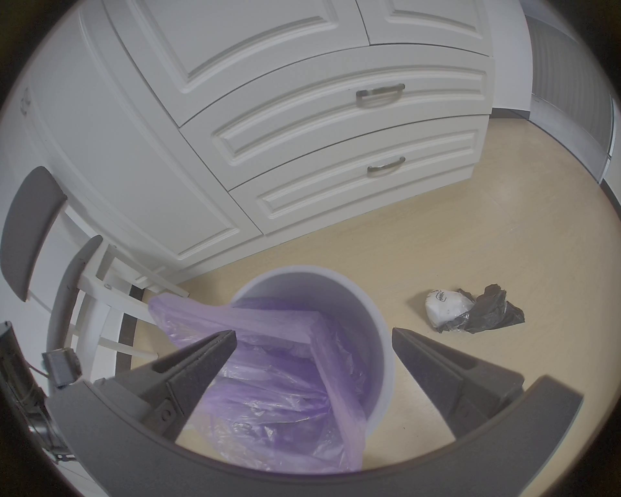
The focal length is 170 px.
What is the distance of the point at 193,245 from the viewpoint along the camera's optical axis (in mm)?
498

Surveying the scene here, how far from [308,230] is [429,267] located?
37.7 cm

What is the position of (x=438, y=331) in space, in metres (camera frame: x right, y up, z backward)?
(0.273, -0.174, -0.282)

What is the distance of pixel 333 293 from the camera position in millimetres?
225

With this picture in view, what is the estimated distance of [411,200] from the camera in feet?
1.646

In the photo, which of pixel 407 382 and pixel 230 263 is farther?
pixel 230 263

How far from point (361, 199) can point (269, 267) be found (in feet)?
1.197

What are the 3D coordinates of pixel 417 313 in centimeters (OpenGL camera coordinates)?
(24.6, -14.6, -33.1)

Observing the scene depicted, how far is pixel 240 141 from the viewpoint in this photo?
0.958 ft

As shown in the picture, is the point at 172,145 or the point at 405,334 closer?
the point at 405,334

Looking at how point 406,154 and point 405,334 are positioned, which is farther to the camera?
point 406,154

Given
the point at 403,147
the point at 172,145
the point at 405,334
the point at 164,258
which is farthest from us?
the point at 164,258

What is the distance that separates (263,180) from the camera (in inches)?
14.76

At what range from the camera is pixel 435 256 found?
15.05 inches

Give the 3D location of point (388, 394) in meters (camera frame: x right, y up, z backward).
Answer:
(0.067, -0.124, -0.108)

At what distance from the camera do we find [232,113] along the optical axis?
0.800ft

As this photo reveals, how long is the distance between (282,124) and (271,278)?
29.1 cm

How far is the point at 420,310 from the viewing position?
1.087ft

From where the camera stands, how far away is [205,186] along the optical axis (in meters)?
0.352

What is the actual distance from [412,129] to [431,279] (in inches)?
14.60

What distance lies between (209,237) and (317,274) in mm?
442

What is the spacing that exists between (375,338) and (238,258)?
22.22 inches

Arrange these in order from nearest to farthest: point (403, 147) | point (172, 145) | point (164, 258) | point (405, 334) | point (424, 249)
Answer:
point (405, 334), point (172, 145), point (403, 147), point (424, 249), point (164, 258)
